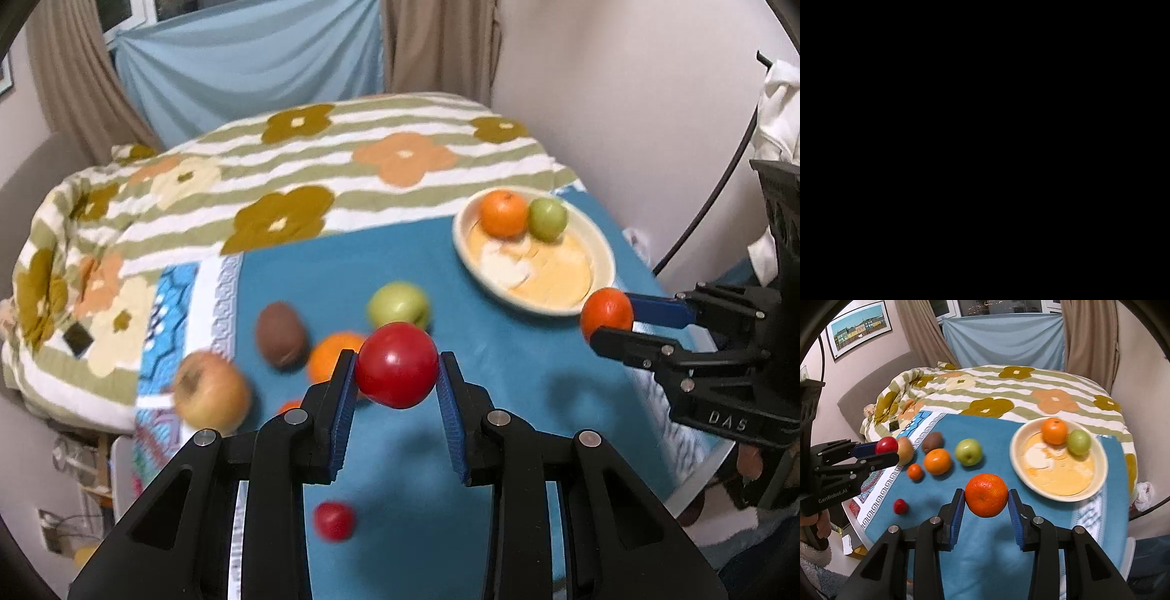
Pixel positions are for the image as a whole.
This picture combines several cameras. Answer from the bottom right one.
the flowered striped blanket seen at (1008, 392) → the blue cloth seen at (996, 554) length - 33 in
